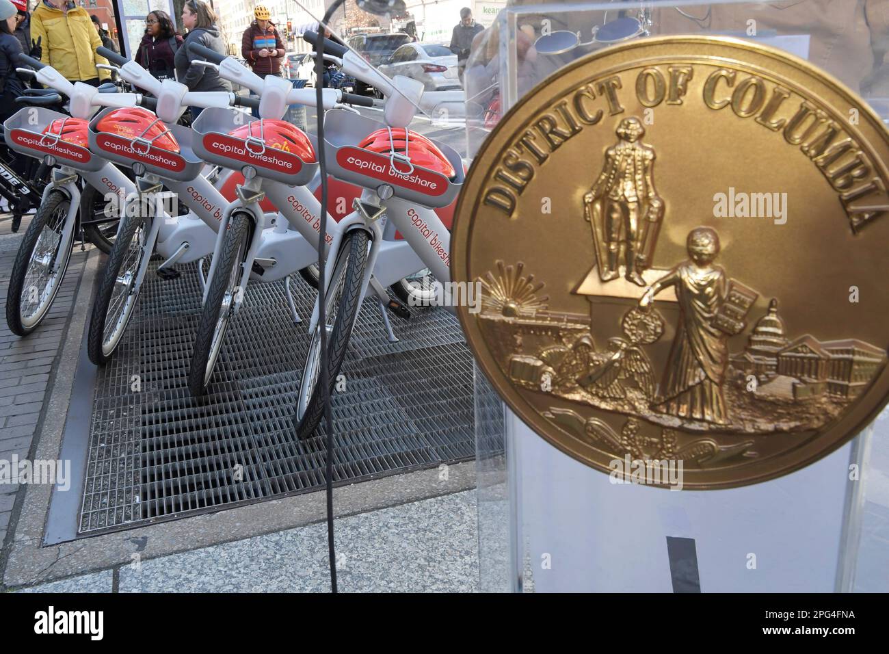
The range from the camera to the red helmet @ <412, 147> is 3.4 metres.
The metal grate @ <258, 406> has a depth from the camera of 3.9 metres.
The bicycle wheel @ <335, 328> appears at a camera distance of 3.6 metres.
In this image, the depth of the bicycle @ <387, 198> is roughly 3.5 metres.
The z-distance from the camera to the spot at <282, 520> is 3.3 metres.
